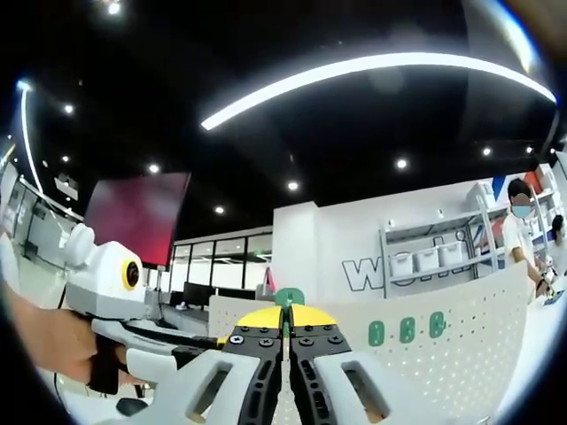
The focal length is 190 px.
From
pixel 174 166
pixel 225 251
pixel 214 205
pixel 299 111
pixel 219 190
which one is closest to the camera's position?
pixel 299 111

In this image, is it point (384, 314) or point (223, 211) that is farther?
point (223, 211)

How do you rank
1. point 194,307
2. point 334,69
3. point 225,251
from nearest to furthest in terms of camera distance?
point 334,69
point 194,307
point 225,251

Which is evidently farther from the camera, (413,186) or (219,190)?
(219,190)

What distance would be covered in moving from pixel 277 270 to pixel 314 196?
55.38 inches

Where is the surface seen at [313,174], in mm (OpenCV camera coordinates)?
(428, -712, 2928)

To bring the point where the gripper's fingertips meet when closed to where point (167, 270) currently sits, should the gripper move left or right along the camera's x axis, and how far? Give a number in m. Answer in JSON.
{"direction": "left", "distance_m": 0.371}

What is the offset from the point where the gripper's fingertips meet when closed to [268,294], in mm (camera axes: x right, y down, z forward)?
(-266, 1036, 2432)

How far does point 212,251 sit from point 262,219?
1.763 metres

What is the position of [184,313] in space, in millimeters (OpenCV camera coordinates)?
(-1287, 1199, 1899)

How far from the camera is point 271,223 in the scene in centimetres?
411.2

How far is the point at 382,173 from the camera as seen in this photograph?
2643mm

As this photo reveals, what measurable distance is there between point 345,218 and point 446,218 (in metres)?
1.574

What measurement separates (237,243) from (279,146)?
8.560ft

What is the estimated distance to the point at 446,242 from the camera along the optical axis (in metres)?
1.968

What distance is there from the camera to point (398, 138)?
2074 mm

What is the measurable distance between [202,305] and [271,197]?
89.37 inches

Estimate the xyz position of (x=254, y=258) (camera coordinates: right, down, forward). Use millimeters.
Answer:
(-673, 827, 3887)

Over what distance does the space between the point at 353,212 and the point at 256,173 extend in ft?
5.544

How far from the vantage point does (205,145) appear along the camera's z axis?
8.159ft

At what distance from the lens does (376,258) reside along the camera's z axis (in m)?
2.412

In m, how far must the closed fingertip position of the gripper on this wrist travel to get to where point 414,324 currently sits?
0.230

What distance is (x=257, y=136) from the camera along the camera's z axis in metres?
2.368

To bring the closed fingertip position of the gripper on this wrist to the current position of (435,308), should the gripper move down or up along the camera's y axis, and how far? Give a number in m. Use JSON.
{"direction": "down", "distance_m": 0.084}

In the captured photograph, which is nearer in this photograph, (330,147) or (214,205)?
(330,147)

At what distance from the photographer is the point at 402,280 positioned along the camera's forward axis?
1.745 m

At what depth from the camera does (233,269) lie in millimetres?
4065
